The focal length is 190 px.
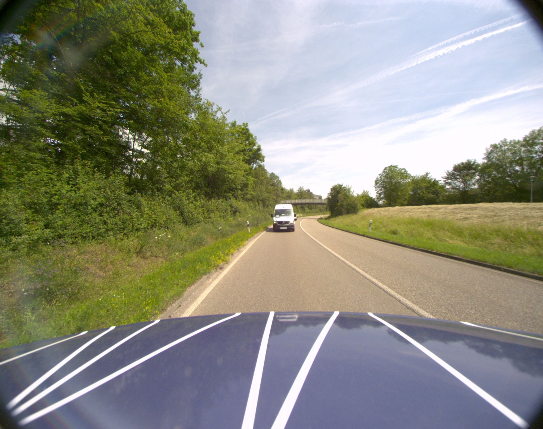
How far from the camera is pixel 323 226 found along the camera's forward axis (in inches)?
995

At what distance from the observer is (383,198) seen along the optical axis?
48.4 metres

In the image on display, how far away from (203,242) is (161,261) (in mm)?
2414

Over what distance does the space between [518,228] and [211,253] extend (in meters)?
12.6

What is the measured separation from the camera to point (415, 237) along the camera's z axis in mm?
11506

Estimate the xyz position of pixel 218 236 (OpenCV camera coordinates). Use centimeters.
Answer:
(-330, 119, 1159)

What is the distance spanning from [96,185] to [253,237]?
831 centimetres

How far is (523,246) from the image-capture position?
23.6ft

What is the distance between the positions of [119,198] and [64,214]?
179cm

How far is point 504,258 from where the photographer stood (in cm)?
601

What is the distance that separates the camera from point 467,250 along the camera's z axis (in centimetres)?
766

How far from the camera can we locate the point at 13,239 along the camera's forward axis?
12.9 feet

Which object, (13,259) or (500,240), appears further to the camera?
(500,240)

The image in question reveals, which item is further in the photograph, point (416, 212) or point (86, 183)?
point (416, 212)

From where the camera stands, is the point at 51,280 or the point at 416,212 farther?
the point at 416,212

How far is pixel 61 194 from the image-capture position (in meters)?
5.01

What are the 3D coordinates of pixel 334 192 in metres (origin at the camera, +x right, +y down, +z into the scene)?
(16.09, -6.26, 49.34)

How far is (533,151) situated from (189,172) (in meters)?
50.7

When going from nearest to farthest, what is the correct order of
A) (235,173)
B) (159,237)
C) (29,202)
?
(29,202) → (159,237) → (235,173)

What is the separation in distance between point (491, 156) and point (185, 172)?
152 feet

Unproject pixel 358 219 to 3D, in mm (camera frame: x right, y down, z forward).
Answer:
(10763, 397, 23770)

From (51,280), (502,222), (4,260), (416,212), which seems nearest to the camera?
(51,280)

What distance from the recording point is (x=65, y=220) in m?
5.07
